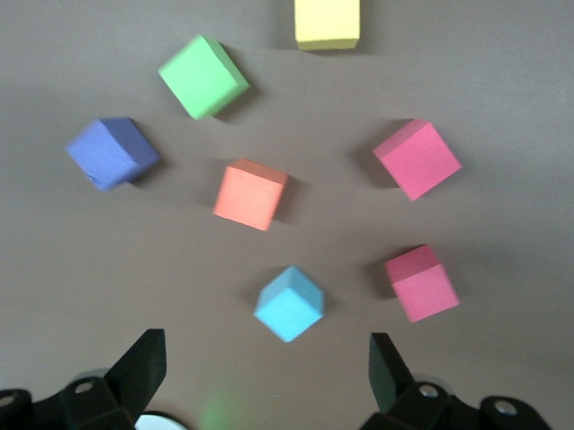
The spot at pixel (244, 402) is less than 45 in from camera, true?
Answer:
Yes.
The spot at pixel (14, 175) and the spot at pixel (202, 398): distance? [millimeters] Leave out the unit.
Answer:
441
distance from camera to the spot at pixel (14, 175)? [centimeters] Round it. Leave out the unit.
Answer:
47
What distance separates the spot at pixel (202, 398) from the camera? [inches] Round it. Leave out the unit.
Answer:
23
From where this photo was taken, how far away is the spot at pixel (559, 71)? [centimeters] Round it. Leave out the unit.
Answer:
37
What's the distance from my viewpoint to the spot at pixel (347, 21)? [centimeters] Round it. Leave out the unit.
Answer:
32
